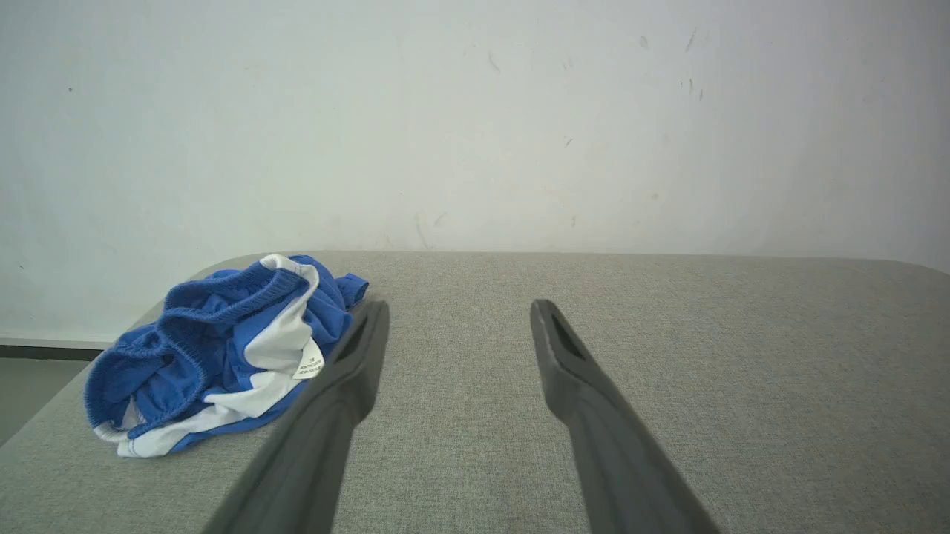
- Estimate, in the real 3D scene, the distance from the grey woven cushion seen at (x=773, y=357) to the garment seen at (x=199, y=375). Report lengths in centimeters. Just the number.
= 45.1
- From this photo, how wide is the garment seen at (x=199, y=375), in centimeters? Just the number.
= 10.9
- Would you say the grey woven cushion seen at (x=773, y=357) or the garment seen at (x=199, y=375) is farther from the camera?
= grey woven cushion
